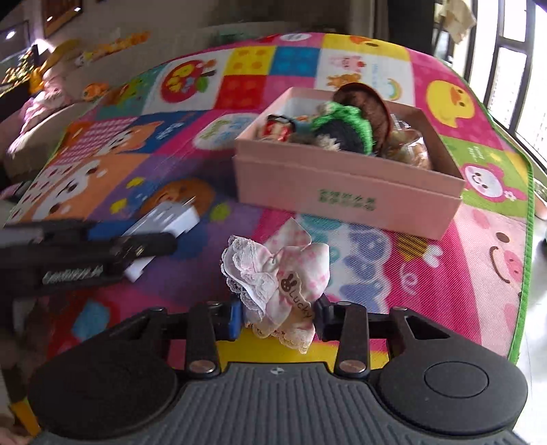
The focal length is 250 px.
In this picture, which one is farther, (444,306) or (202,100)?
(202,100)

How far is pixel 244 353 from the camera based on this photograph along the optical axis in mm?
146

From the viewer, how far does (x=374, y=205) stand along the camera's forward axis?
0.668 feet

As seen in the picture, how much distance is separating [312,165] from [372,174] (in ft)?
0.157

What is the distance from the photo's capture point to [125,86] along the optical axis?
0.538 metres

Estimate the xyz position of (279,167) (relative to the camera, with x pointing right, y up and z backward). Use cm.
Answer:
(0.1, 5.2, -20.5)

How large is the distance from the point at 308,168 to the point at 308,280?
0.109m

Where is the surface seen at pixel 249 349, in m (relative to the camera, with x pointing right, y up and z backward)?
(-0.018, -0.075, -0.148)

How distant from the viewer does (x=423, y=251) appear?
0.201 meters

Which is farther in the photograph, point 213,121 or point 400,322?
point 213,121

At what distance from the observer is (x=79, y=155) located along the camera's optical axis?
1.350 feet

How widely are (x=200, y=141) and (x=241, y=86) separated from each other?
20.1 cm

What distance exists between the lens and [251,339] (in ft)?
0.502

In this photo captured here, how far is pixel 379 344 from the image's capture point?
0.479 feet

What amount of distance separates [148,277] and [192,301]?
0.155 feet

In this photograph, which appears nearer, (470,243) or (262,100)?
(470,243)

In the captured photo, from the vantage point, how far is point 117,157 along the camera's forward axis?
33.6 cm

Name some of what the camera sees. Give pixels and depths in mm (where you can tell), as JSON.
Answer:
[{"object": "crochet doll", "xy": [345, 123], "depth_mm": 202}, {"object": "pink lace bow", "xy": [277, 274]}]
